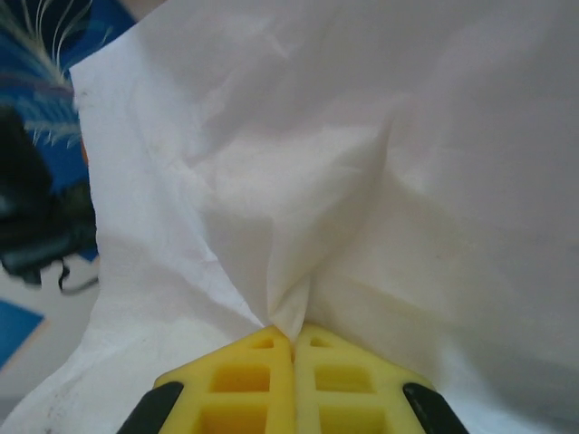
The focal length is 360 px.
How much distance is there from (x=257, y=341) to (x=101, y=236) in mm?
91

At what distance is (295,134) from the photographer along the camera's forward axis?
0.096 meters

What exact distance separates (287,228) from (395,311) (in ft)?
0.106

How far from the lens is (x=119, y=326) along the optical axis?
135 millimetres

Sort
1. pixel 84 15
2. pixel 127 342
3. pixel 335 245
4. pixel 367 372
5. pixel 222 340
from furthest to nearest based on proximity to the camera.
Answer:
1. pixel 84 15
2. pixel 127 342
3. pixel 222 340
4. pixel 335 245
5. pixel 367 372

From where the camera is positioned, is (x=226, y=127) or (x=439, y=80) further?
(x=226, y=127)

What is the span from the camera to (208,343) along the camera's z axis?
11.3 centimetres

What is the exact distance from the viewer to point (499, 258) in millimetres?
76

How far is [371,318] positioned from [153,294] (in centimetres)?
8.1

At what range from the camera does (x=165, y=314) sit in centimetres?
12.6

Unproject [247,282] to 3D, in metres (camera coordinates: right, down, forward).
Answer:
(-0.012, 0.018, 0.100)

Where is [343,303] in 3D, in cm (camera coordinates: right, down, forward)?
(1.3, 2.2, 8.9)

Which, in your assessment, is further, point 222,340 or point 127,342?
point 127,342

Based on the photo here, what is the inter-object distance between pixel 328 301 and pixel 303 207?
0.025 metres

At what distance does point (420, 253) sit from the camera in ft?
0.270

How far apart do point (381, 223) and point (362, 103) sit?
3.0 centimetres

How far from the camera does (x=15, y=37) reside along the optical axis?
54.9 centimetres

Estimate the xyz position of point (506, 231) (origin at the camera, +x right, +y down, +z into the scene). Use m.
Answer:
(0.046, 0.003, 0.075)

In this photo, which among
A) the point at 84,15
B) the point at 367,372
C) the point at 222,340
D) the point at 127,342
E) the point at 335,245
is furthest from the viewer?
the point at 84,15

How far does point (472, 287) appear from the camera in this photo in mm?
78

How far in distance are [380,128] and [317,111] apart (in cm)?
1.8

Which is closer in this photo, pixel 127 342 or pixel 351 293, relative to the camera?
pixel 351 293

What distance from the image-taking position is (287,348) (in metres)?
0.077
